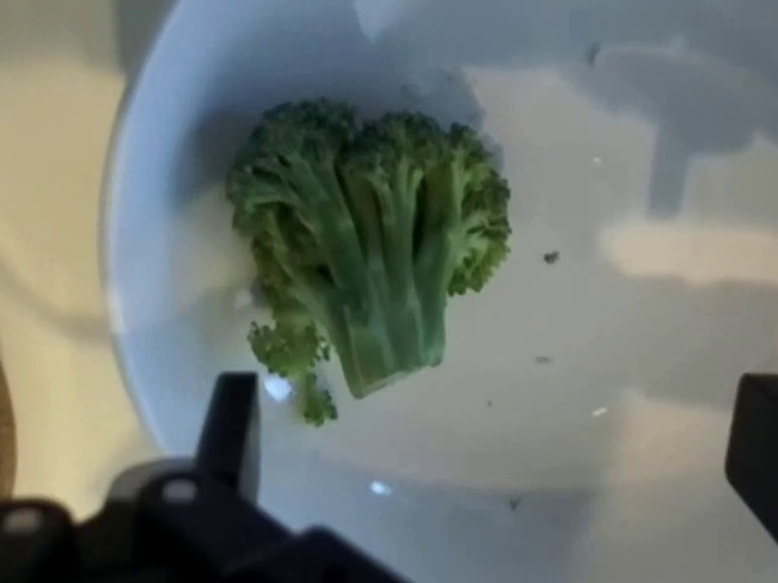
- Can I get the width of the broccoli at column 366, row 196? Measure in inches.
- About 2.3in.
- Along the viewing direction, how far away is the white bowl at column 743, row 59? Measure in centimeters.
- About 19.5cm.
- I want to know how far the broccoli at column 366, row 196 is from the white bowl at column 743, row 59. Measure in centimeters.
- About 9.1cm.
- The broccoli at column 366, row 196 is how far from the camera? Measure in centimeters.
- About 18.5cm.
